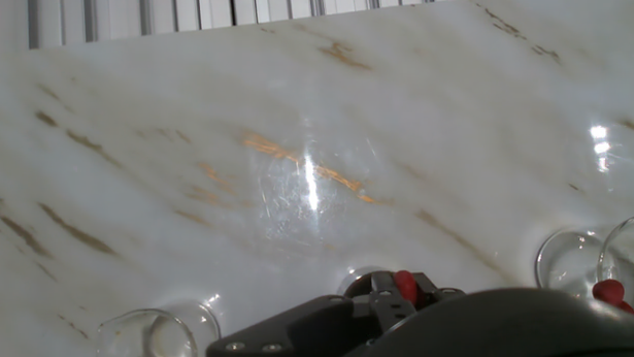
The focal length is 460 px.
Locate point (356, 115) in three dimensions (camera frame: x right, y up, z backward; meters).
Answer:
(0.031, 0.050, -0.367)

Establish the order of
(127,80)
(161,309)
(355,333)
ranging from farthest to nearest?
(127,80) > (161,309) > (355,333)

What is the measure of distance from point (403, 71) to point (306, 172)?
0.112m

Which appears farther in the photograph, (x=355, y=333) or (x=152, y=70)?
(x=152, y=70)

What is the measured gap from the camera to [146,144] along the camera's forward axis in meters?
0.365

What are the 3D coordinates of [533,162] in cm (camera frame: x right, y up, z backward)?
(16.8, 1.2, -36.1)

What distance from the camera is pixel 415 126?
1.199 feet

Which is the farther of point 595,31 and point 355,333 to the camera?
point 595,31

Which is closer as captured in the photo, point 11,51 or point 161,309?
point 161,309

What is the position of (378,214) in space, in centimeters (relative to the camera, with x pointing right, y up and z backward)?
(4.7, -2.7, -35.6)

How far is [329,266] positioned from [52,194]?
0.715ft

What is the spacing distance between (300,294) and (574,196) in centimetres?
22.3

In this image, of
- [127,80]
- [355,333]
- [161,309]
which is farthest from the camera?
[127,80]

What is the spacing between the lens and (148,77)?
0.372 meters

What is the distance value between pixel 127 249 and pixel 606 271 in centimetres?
36.1

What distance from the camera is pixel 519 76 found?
37.1 centimetres

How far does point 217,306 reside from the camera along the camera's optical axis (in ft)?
1.138

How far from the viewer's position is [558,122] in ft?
1.199

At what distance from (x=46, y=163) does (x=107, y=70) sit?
8.5cm

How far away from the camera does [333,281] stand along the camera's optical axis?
0.349 metres

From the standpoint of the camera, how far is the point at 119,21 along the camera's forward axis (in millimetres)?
380

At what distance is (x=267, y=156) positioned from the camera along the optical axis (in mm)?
363

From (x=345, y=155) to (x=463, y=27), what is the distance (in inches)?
5.57
